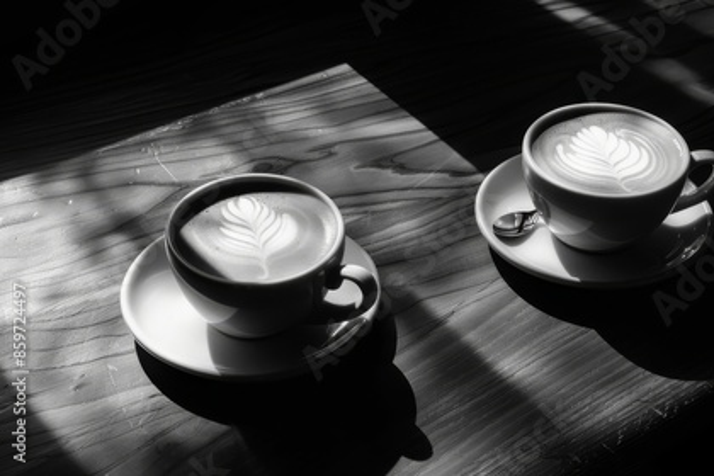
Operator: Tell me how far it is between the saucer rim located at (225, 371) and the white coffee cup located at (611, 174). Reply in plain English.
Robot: In the real scene, the saucer rim located at (225, 371) and the white coffee cup located at (611, 174) are separated by 26.7 cm, point to point.
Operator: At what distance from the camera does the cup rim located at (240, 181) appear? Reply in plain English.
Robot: From the lens, the cup rim located at (240, 181) is about 85.1 cm away.
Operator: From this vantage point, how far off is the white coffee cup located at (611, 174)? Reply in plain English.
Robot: The white coffee cup located at (611, 174) has a depth from the camera of 87.6 cm.
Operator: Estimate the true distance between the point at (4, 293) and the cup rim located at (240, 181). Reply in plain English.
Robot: From the point at (4, 293) to the cup rim located at (240, 181) it is 16.5 cm.
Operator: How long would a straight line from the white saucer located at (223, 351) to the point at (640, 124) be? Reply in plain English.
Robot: Measured in 3D, the distance from the white saucer located at (223, 351) to the point at (640, 124) is 31.1 cm.
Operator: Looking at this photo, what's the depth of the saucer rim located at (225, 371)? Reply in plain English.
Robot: The saucer rim located at (225, 371) has a depth from the camera of 79.6 cm.
